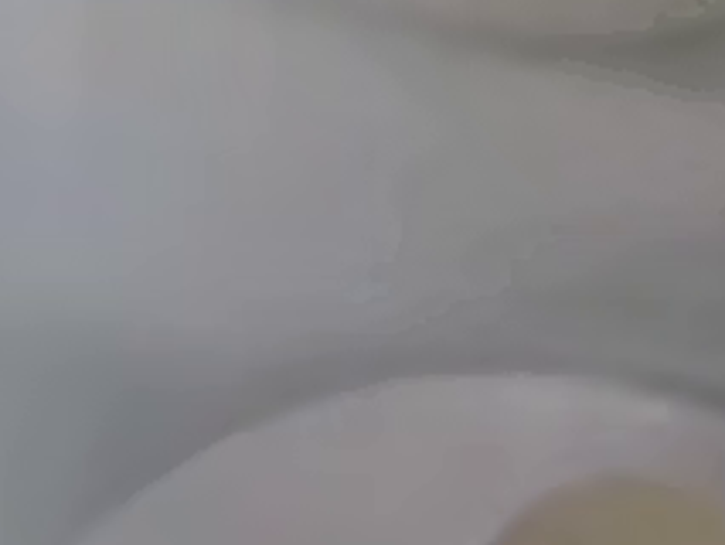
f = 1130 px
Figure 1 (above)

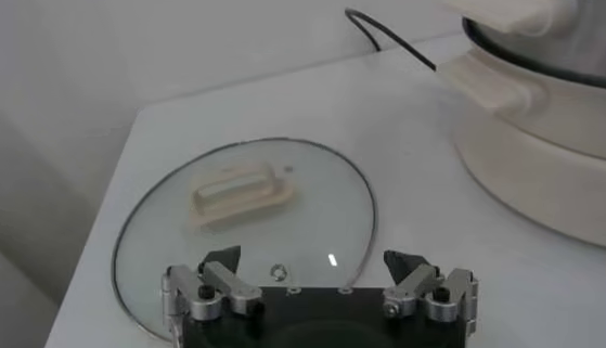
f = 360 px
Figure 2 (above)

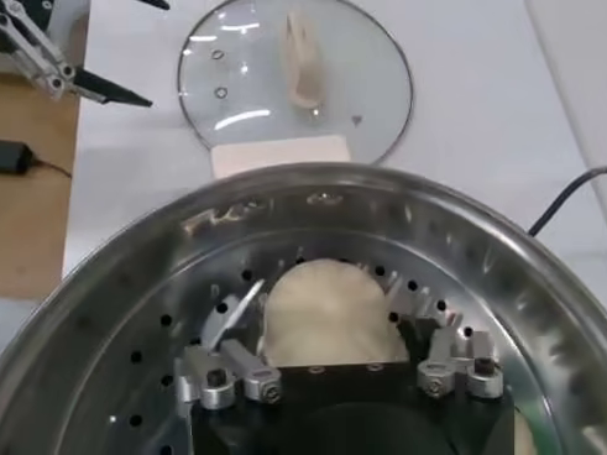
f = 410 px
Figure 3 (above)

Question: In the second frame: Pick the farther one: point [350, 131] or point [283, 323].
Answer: Point [350, 131]

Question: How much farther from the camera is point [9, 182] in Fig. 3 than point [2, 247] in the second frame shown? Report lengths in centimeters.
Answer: 46.0 centimeters

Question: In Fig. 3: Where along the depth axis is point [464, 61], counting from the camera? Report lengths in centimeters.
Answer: 53.2 centimeters

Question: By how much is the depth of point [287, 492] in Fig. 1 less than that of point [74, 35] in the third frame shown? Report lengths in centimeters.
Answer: 102.4 centimeters

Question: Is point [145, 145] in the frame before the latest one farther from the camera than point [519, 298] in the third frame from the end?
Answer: Yes

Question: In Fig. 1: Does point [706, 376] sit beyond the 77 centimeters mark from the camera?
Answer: No

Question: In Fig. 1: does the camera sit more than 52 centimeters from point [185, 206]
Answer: No

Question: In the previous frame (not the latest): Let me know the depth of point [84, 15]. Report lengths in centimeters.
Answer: 53.8 centimeters

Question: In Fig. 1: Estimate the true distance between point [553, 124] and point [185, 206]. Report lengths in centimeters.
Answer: 11.0 centimeters

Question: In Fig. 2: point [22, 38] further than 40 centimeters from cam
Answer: Yes

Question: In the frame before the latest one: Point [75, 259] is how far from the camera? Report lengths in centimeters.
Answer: 83.0 centimeters

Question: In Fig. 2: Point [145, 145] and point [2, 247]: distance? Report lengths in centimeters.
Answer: 52.5 centimeters

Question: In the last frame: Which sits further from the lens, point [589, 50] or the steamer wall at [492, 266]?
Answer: Point [589, 50]

